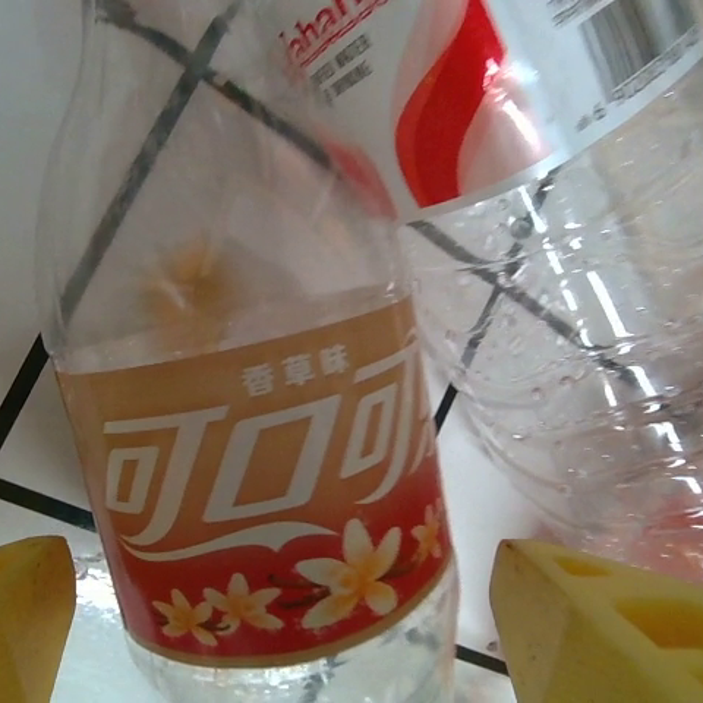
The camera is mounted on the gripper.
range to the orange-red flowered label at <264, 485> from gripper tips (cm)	2.6
